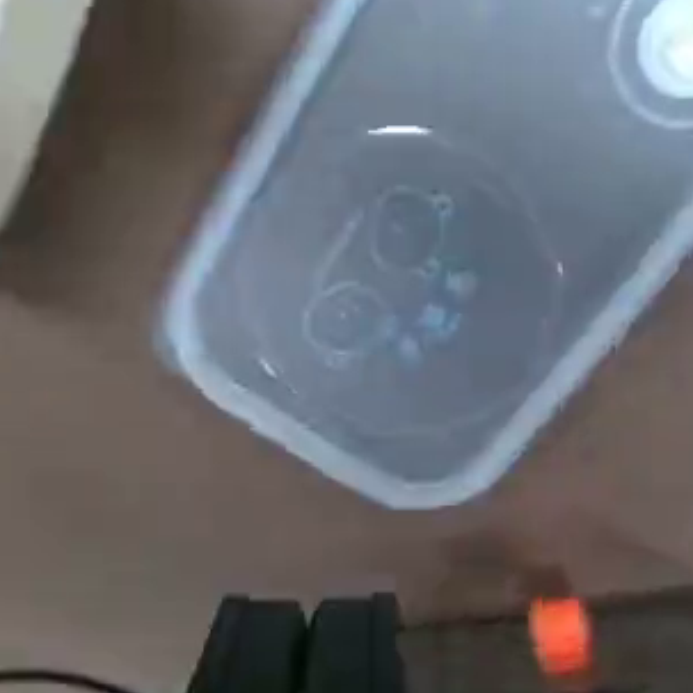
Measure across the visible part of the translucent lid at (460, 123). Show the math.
Physical size: about 11.6 cm
Edge pixels: (315, 22), (671, 271)
Apparent size = sqrt((671 - 315)^2 + (271 - 22)^2) = 434 px
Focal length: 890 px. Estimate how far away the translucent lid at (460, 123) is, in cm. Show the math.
Distance = focal length * physical size / apparent size = 890 * 11.6 / 434 = 23.8 cm
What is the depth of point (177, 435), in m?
0.286
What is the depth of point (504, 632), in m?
0.293
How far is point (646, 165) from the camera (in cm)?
23.1
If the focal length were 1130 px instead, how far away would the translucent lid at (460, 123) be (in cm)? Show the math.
Distance = focal length * physical size / apparent size = 1130 * 11.6 / 434 = 30.2 cm
